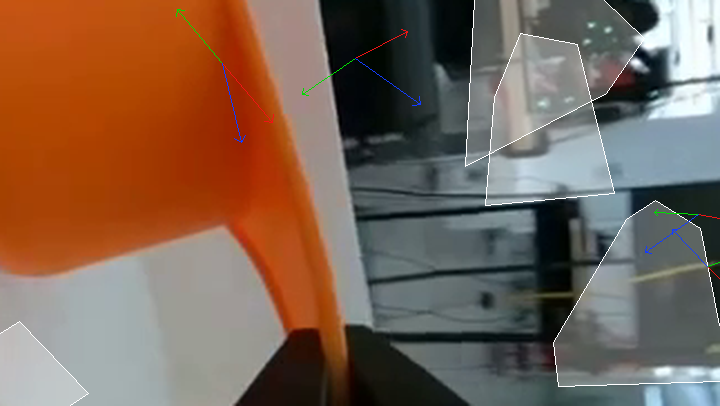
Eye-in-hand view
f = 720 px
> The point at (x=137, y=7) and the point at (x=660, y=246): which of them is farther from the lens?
The point at (x=660, y=246).
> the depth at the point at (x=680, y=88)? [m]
3.41 m.
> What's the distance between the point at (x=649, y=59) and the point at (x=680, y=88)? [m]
0.23 m.
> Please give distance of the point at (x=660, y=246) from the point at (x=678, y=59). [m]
1.42 m.
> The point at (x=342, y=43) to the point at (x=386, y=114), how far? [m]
0.28 m.
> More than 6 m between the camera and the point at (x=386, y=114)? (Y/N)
N.
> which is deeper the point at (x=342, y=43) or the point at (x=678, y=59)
The point at (x=678, y=59).
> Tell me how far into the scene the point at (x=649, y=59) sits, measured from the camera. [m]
3.30 m.
